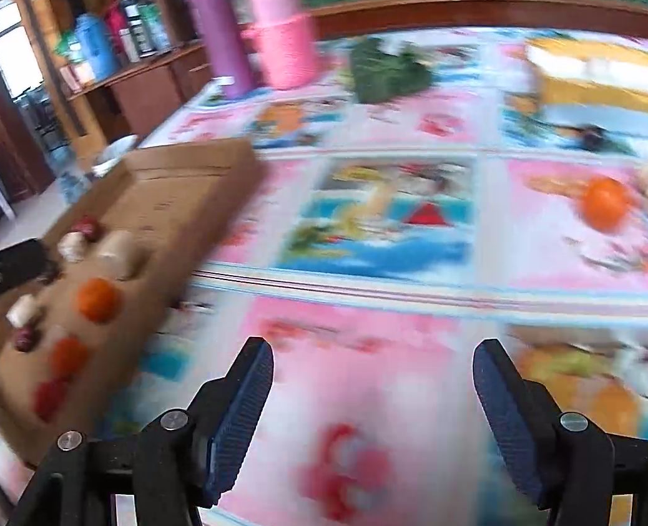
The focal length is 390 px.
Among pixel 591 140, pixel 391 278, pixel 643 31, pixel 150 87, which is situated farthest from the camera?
pixel 150 87

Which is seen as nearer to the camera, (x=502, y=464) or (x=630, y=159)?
(x=502, y=464)

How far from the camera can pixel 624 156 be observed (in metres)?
0.236

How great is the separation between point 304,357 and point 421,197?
14.0cm

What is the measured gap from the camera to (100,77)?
1492 mm

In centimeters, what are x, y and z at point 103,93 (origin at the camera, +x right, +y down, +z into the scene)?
(-129.4, -93.3, 177.9)

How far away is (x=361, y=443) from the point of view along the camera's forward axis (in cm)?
15.7

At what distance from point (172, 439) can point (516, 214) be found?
0.231 metres

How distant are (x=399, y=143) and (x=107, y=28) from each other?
1.916 meters

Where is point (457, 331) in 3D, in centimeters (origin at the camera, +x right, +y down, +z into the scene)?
(6.7, 3.5, 18.4)

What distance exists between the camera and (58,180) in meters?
2.993

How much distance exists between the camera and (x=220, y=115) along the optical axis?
0.495 metres

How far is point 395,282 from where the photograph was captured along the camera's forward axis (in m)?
0.217

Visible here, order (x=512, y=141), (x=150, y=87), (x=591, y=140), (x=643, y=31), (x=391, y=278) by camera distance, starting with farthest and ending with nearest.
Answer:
(x=150, y=87), (x=643, y=31), (x=512, y=141), (x=591, y=140), (x=391, y=278)

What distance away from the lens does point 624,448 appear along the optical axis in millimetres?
57

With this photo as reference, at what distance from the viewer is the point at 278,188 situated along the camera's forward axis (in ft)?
1.040

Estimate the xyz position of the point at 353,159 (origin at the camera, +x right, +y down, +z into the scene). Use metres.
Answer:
(0.024, -0.088, 0.319)

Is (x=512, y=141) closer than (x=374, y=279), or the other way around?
(x=374, y=279)

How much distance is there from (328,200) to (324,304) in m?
0.098

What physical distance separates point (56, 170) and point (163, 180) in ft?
12.836

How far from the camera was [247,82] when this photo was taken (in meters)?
0.521

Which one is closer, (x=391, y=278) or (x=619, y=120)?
(x=391, y=278)

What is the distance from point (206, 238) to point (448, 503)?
230 millimetres
